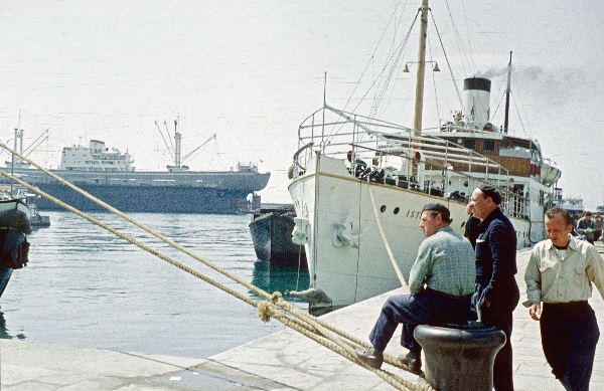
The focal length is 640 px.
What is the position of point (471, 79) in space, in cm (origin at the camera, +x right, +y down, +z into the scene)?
(756, -516, 2838)

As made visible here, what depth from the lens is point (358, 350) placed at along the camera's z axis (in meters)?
4.35

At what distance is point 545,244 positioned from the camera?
4.32 m

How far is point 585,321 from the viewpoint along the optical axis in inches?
163

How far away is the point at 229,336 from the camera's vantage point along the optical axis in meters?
12.3

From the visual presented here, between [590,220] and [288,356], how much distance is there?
772 inches

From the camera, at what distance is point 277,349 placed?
5953 millimetres

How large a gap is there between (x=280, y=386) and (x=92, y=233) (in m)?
45.9

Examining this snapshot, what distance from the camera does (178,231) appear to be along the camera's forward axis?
53688 mm

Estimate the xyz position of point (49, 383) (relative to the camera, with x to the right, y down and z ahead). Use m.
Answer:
(-1.79, 1.33, 4.51)

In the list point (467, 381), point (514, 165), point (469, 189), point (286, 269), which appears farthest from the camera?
point (286, 269)

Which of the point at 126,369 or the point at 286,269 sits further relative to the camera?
the point at 286,269

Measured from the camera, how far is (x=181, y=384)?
459 centimetres

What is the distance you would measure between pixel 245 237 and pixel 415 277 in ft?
156

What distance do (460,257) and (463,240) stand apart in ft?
0.42

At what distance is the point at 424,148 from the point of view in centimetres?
2080

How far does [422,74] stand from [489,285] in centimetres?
1625

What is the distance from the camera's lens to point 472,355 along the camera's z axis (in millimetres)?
3547

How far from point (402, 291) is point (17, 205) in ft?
26.7

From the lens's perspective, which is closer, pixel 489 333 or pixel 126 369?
pixel 489 333

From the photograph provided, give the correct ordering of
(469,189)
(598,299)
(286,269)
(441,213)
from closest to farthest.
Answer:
(441,213)
(598,299)
(469,189)
(286,269)

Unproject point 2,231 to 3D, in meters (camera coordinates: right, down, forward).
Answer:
(-6.00, 0.73, 12.75)
